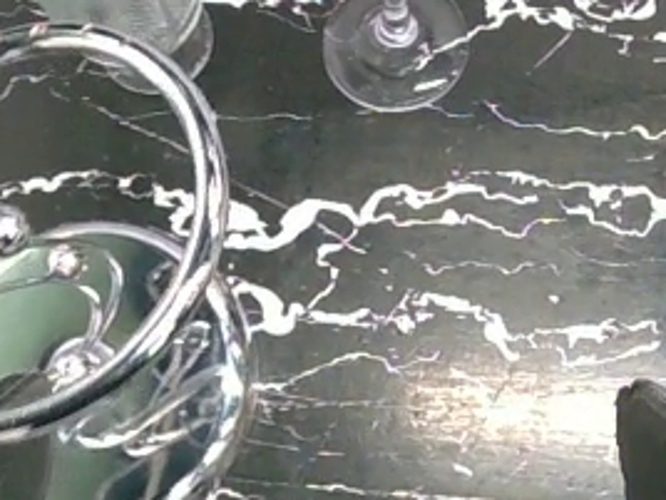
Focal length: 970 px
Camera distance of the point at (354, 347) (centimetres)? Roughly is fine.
roughly 44 cm
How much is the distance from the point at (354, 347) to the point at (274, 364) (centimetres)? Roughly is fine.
roughly 4 cm
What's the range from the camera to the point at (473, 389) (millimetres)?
roughly 433 mm
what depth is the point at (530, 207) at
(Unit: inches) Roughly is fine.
roughly 18 in
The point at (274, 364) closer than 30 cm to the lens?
no
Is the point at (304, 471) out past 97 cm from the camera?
no
